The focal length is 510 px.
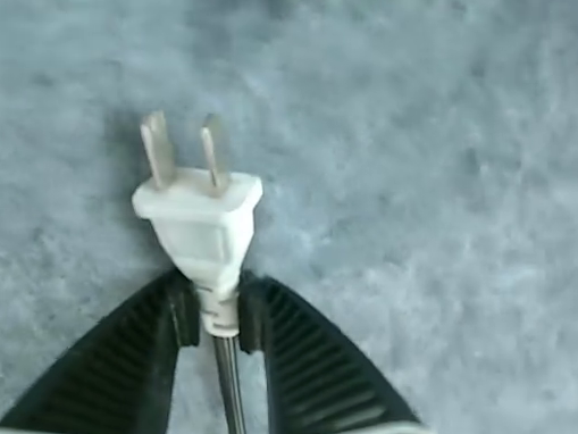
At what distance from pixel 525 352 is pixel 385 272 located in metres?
0.053

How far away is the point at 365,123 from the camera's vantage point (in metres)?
0.123

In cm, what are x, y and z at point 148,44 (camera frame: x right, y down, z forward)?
(-3.0, -3.7, 10.9)

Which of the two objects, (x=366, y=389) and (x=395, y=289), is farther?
(x=395, y=289)

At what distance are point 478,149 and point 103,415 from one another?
0.333 feet

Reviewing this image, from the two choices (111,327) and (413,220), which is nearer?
(111,327)

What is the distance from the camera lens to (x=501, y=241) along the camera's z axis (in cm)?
14.1

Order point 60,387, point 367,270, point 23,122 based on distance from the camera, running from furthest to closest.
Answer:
1. point 367,270
2. point 23,122
3. point 60,387

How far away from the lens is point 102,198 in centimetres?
12.0

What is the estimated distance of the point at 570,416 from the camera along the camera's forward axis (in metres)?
0.169

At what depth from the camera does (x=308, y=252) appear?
0.134m

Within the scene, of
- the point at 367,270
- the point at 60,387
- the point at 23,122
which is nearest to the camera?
the point at 60,387

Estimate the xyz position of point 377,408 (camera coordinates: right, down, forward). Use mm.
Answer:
(15, 32, 89)

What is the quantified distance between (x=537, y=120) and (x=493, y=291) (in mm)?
48

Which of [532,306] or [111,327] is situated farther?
[532,306]

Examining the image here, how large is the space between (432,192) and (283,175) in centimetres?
3.8

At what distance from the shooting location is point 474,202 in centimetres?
13.5

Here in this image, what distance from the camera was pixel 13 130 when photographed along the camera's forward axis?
0.111 m

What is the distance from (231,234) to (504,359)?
0.097 m

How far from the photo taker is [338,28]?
0.113 meters

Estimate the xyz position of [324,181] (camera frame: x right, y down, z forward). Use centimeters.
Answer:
(0.9, -0.9, 12.7)

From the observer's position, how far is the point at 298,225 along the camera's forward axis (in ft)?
0.428

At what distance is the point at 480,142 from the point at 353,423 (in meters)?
0.076
